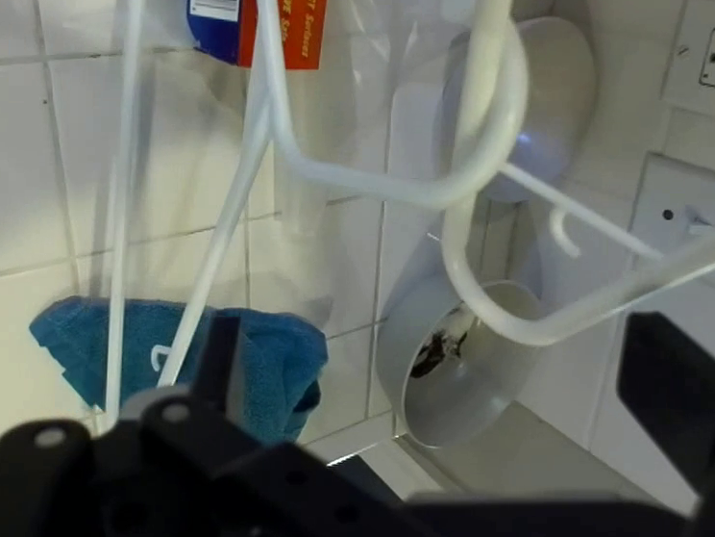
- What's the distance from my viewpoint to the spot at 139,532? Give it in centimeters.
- Approximately 11.4 centimeters.
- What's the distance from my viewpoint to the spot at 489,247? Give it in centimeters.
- Approximately 60.8 centimeters.
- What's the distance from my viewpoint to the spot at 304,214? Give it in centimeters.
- Approximately 47.8 centimeters.
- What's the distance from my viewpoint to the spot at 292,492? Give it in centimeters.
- Approximately 8.9 centimeters.
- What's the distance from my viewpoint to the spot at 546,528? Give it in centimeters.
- Approximately 9.3 centimeters.
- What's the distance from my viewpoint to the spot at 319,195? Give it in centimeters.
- Approximately 47.9 centimeters.
